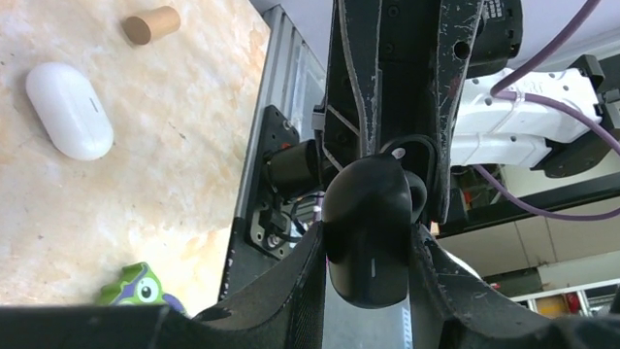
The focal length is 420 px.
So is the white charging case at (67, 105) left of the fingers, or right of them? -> left
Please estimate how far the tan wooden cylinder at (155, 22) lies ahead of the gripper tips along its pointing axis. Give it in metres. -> about 0.259 metres
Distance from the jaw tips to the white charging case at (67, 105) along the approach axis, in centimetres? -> about 12.9 centimetres
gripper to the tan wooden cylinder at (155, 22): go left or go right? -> left
